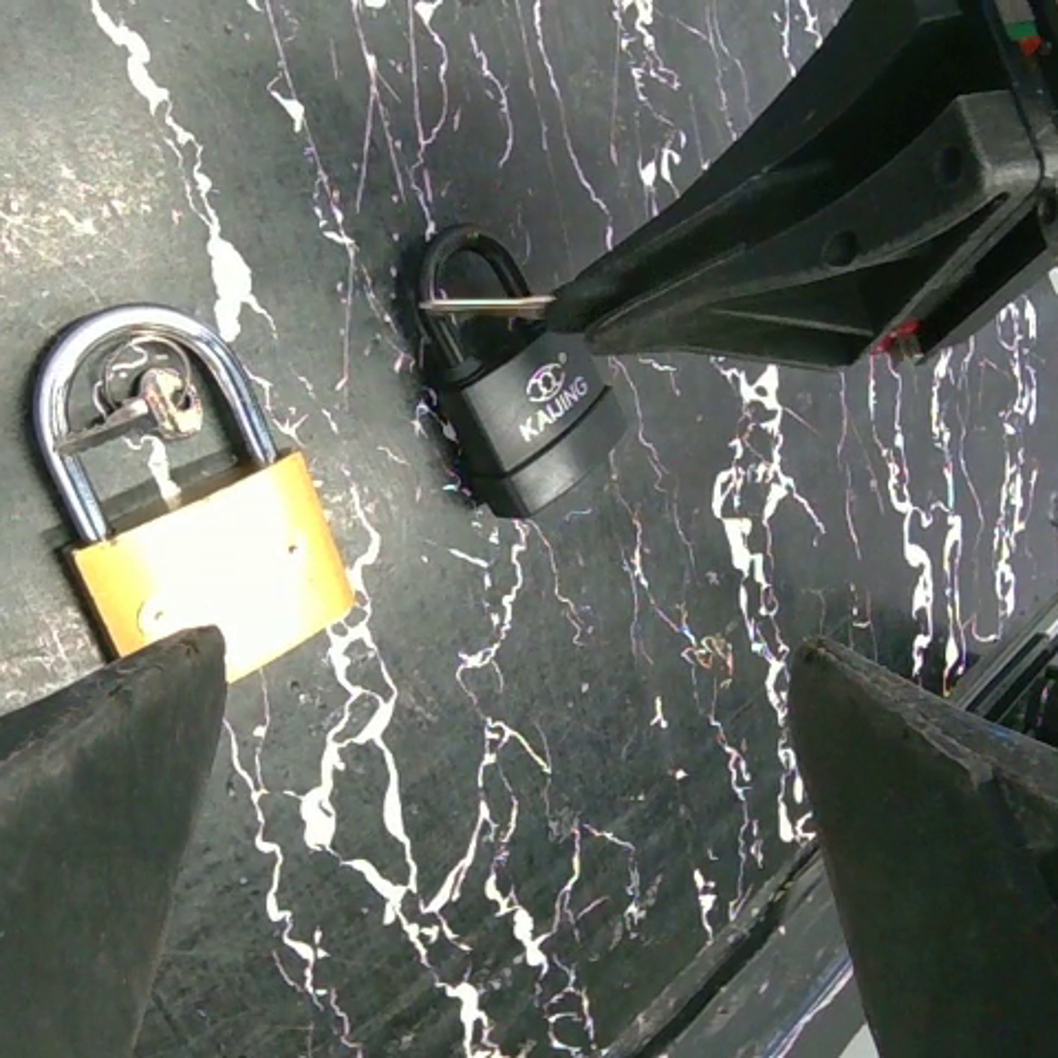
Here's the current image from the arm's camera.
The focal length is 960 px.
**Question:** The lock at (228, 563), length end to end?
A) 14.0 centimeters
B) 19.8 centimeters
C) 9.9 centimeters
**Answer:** C

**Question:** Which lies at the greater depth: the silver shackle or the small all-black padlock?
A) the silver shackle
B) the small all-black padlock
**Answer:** B

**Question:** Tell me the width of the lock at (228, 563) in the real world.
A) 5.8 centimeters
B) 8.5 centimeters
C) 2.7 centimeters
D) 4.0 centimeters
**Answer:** A

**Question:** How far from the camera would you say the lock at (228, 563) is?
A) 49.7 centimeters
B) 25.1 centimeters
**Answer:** B

